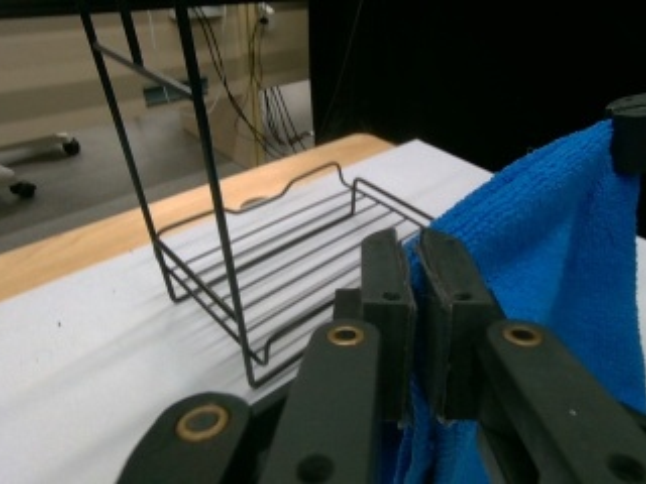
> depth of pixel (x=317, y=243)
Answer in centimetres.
41.9 centimetres
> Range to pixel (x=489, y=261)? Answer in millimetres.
129 millimetres
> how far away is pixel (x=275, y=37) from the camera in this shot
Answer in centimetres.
156.2 centimetres
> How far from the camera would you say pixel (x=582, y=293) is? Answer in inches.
6.2 inches
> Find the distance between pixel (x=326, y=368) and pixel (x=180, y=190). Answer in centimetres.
171.5 centimetres
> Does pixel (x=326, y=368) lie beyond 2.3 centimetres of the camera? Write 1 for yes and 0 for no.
1
